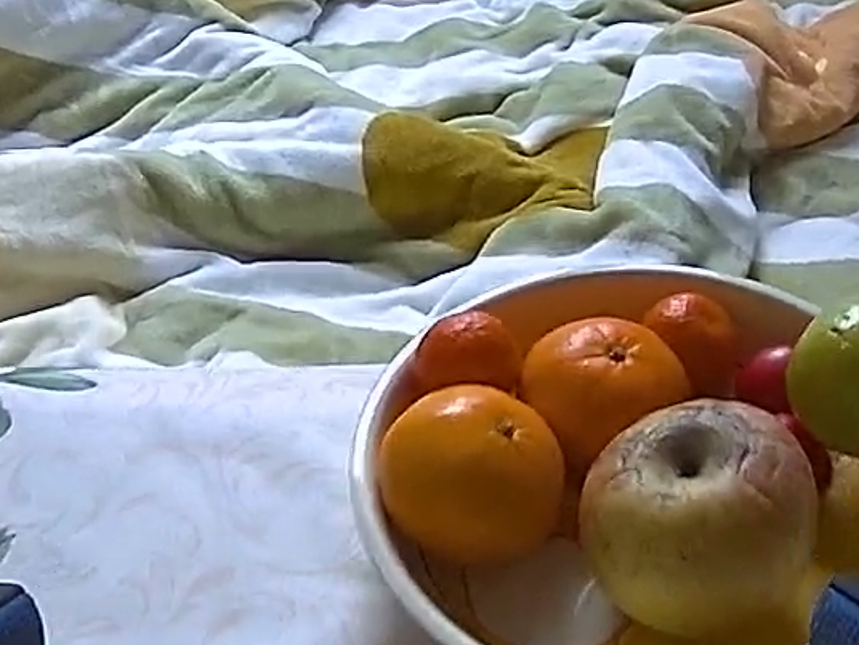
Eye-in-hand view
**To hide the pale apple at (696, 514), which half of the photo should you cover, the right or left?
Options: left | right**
right

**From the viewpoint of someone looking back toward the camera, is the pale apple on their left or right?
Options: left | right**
left

